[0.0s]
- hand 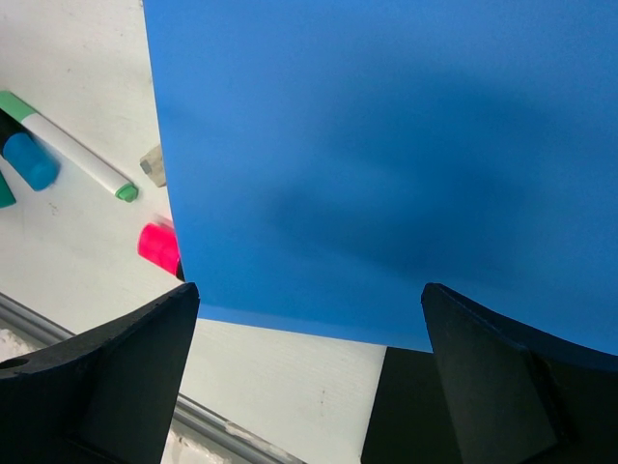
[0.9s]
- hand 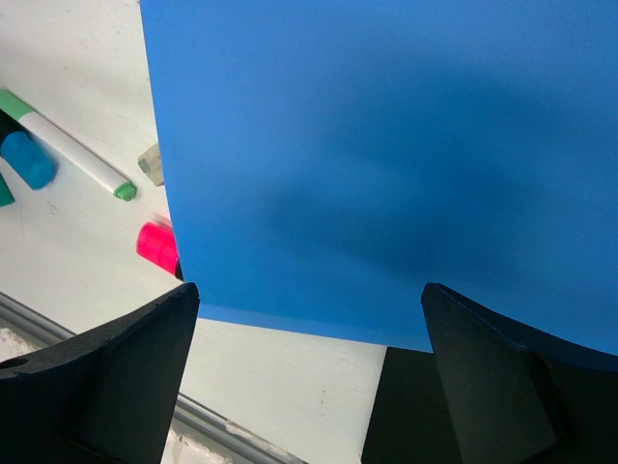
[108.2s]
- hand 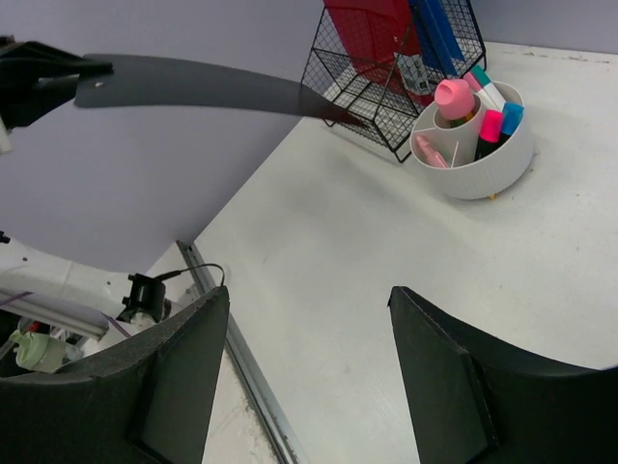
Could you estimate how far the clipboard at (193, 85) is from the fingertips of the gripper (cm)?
33.5

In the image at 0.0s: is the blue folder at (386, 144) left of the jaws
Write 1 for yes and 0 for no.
0

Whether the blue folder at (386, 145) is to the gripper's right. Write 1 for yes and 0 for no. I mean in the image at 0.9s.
1

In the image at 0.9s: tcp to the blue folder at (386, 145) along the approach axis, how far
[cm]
5.7

